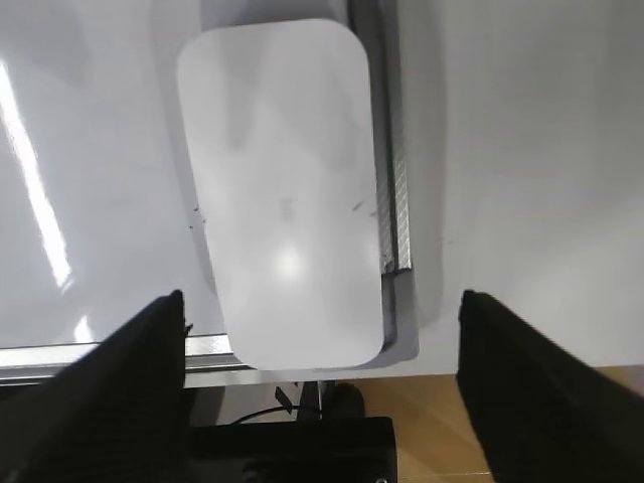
Which sideways direction should the gripper take to stay clear of the blackboard @ column 92, row 151? right
For the eraser @ column 283, row 192, the stationary target, which direction must the blackboard @ column 92, row 151 be moved horizontally in the image? right
Would the gripper fingertips overshoot the blackboard @ column 92, row 151 given a forward move of 7cm? Yes or no? no
